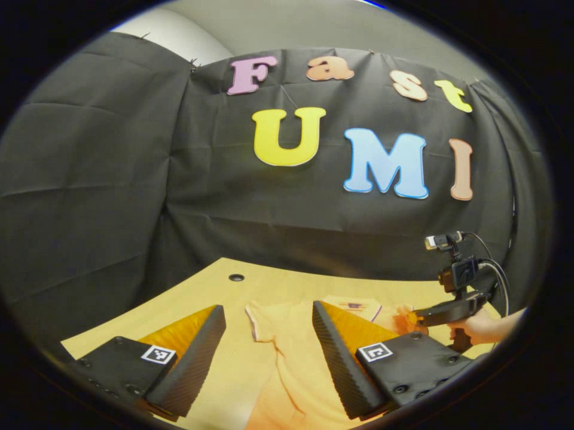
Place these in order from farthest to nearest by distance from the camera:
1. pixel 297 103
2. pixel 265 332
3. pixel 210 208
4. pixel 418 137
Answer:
pixel 210 208 → pixel 297 103 → pixel 418 137 → pixel 265 332

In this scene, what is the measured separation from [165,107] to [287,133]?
0.818 m

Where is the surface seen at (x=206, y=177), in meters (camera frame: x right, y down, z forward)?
(-0.415, -0.229, 0.915)

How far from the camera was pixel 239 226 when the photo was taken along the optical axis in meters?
0.894

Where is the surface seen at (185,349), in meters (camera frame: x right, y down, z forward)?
(-0.052, 0.083, 0.067)

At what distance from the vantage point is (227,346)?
306mm

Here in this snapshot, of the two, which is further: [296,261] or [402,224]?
[296,261]

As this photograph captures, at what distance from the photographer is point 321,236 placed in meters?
0.794

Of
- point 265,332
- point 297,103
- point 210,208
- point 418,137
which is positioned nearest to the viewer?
point 265,332

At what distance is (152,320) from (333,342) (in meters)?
0.488

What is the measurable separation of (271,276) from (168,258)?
0.784 meters

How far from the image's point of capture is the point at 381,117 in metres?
0.653

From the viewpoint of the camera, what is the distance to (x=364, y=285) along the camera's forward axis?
0.644 meters

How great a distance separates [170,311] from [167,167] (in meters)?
0.951

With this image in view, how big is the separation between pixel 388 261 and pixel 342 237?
244 millimetres

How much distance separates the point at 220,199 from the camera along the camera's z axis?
90.4cm

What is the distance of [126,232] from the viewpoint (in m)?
0.725

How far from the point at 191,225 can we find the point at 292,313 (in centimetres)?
78.3

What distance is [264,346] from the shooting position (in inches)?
12.83

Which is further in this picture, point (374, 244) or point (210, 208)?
point (210, 208)

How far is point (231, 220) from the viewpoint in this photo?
2.959ft

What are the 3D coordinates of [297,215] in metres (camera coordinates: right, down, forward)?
(0.045, 0.004, 0.814)

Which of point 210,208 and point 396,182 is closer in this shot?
point 396,182
